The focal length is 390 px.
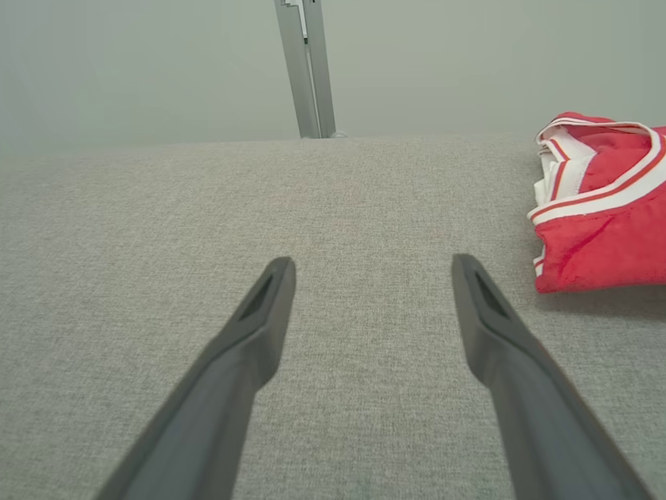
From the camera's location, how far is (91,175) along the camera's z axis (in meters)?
0.420

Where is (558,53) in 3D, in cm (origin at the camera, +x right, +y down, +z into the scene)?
(37.7, -32.9, 61.6)

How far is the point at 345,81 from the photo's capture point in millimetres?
705

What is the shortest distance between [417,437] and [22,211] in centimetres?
39.7

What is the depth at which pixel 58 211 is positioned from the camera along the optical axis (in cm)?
36.1

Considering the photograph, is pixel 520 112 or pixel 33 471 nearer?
pixel 33 471

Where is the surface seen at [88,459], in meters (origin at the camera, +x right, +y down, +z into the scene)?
(-0.111, 0.095, 0.186)

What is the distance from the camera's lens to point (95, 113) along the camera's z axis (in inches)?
31.79

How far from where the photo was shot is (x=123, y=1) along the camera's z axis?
664mm

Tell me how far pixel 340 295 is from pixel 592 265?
0.135 m

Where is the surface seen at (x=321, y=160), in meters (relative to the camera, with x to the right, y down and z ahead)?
(-0.010, -0.088, 0.386)

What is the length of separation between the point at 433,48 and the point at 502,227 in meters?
0.504

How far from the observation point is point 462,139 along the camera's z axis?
0.402 meters

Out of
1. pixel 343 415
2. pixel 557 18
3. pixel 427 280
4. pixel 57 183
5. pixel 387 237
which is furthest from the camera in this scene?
pixel 557 18

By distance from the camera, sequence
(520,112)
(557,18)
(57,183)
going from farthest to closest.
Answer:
1. (520,112)
2. (557,18)
3. (57,183)

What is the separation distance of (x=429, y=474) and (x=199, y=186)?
29.9cm

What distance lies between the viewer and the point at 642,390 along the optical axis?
0.562 feet

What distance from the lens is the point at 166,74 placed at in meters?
0.736

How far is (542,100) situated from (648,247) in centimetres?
59.4

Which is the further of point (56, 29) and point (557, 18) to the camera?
point (56, 29)

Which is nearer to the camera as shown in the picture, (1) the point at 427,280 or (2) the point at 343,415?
(2) the point at 343,415

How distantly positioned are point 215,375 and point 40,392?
197 millimetres

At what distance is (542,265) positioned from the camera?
198 mm
